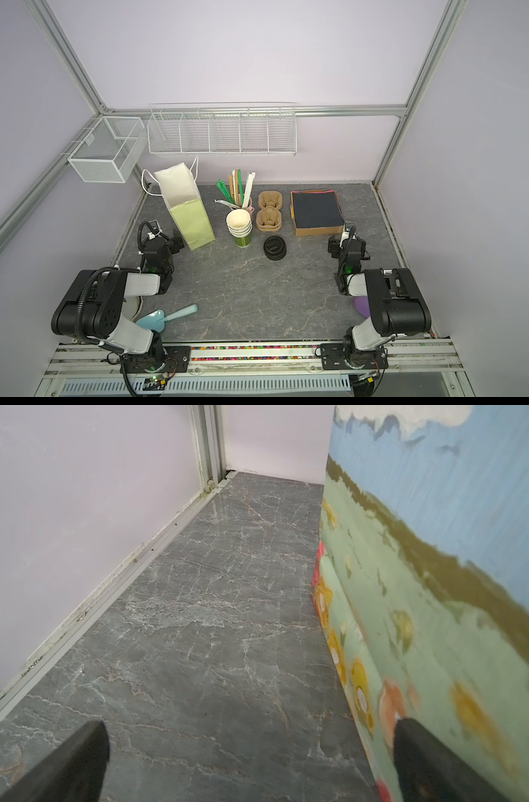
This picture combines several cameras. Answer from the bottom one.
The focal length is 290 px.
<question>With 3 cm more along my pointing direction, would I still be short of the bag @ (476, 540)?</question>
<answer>No</answer>
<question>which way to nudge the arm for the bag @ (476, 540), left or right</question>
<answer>Right</answer>
